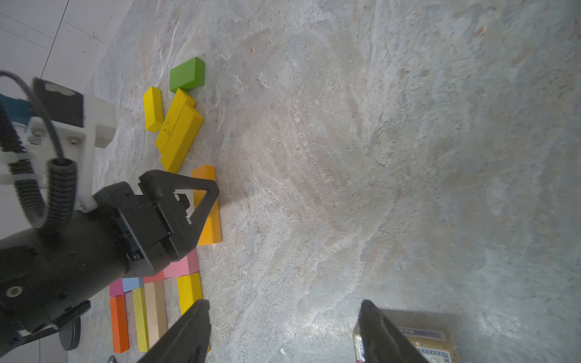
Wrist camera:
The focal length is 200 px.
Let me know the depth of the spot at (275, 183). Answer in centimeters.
The z-distance from the camera to the spot at (275, 183) is 21.0cm.

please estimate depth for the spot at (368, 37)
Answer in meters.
In this image, the depth of the spot at (368, 37) is roughly 0.168m.

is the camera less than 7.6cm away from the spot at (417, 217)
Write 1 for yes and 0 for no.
0

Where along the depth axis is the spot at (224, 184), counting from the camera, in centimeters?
The distance between the lens and the spot at (224, 184) is 25.2cm.

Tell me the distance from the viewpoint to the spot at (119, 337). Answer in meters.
From where the picture was taken, the spot at (119, 337) is about 0.358m away.

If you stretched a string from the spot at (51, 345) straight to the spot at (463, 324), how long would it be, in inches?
Between the spot at (51, 345) and the spot at (463, 324), the distance is 36.7in.

